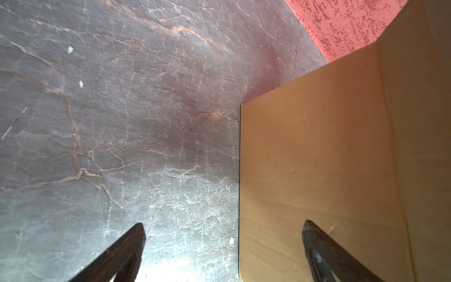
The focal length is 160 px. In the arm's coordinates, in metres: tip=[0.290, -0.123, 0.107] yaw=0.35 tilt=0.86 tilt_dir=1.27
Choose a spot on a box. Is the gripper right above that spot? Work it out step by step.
Box: at (345, 144)
Where the gripper would land: (169, 204)
Gap right in the picture ≈ 0.097 m
Gap up in the picture ≈ 0.053 m
Picture right, in the arm's axes = (cos(yaw), sin(yaw)) = (cos(0.35), sin(0.35)) = (0.939, 0.343)
Picture up, in the arm's axes = (-sin(yaw), cos(yaw)) = (-0.343, 0.939)
Move = gap right · picture right + gap up · picture up = 0.097 · (0.939, 0.343) + 0.053 · (-0.343, 0.939) = (0.073, 0.083) m
Goal = tip + move = (0.290, -0.123) + (0.073, 0.083) = (0.363, -0.040) m
Distance to move = √(0.073² + 0.083²) = 0.111 m
Lined up (within 0.02 m)? 0.111 ≥ 0.02, so no
